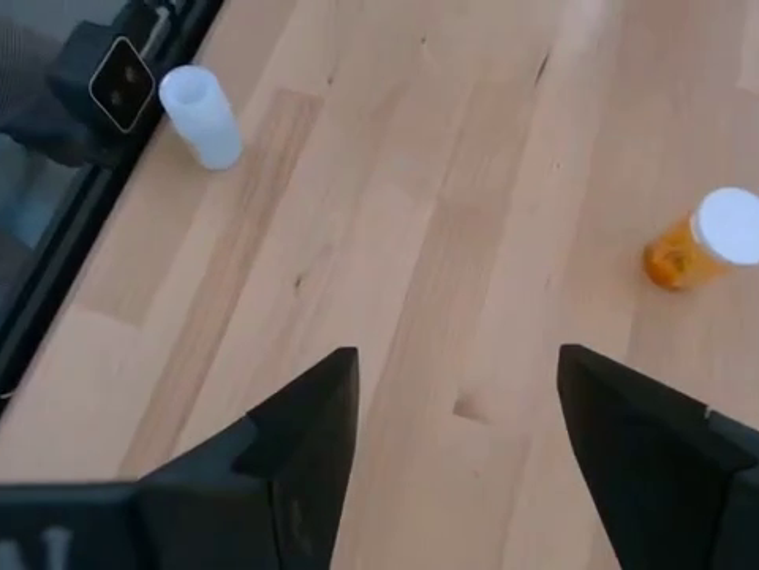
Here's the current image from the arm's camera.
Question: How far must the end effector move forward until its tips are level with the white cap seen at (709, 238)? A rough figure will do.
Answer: Approximately 7 inches.

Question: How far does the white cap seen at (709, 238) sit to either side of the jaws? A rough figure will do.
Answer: 6 inches to the right.

